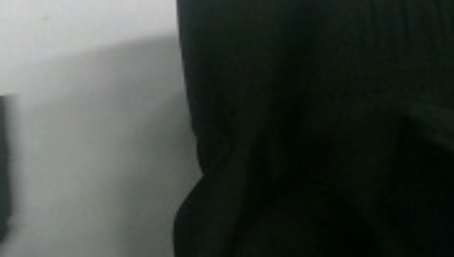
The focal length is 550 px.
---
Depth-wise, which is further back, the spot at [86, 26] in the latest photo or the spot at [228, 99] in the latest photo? the spot at [86, 26] in the latest photo
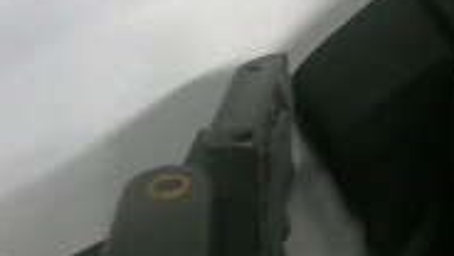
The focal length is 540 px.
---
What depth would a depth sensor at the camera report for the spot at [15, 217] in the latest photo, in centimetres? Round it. around 10 centimetres
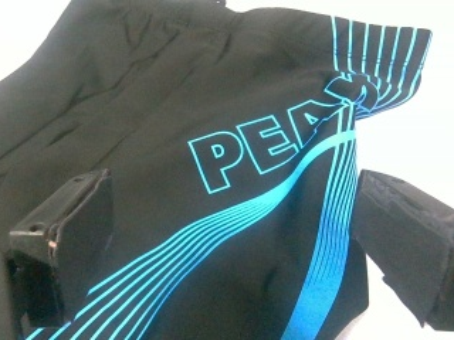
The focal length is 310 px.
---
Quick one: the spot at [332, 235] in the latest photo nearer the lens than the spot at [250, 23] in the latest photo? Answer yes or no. yes
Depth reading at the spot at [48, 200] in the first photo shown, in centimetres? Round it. around 11 centimetres
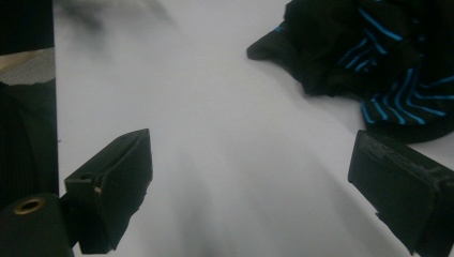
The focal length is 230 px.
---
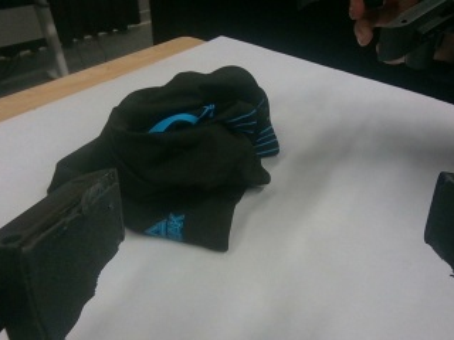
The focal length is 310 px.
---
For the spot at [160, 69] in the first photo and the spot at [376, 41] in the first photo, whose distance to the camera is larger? the spot at [160, 69] in the first photo
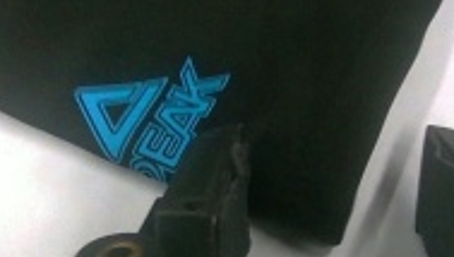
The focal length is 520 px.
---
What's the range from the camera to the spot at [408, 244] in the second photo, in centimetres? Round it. around 9 centimetres
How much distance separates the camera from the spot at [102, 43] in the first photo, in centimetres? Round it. around 14 centimetres
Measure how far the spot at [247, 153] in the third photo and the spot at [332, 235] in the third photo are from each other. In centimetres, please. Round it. around 7 centimetres
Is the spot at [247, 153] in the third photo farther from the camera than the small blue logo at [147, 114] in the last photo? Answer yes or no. yes
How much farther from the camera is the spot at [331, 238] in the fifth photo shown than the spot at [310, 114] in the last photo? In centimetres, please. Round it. 16 centimetres
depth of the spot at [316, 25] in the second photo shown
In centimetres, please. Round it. around 11 centimetres
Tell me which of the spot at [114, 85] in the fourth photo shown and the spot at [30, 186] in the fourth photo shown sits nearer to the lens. the spot at [30, 186] in the fourth photo shown
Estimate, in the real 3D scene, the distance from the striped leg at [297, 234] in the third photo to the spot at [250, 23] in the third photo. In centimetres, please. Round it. around 19 centimetres
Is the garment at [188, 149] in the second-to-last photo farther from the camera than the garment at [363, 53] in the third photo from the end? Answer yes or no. yes
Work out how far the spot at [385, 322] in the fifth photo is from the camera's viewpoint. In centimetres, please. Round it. around 21 centimetres
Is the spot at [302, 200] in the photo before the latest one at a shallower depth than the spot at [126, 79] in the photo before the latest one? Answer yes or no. yes
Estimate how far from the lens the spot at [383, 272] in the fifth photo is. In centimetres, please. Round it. around 24 centimetres
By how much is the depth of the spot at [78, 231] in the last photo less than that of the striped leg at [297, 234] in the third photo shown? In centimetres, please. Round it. 5 centimetres
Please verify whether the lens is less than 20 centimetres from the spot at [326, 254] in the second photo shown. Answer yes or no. yes
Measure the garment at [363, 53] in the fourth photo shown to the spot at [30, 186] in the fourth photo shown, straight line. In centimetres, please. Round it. around 27 centimetres
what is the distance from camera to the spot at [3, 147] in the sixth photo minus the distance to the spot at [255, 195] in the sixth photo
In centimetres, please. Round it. around 3 centimetres
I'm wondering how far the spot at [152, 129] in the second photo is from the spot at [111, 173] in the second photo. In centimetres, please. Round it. around 1 centimetre
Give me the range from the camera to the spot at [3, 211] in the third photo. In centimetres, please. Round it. around 20 centimetres
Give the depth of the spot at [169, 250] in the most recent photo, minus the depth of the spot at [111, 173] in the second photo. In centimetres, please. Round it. -3 centimetres
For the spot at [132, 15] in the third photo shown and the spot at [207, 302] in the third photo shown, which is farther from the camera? the spot at [132, 15] in the third photo shown
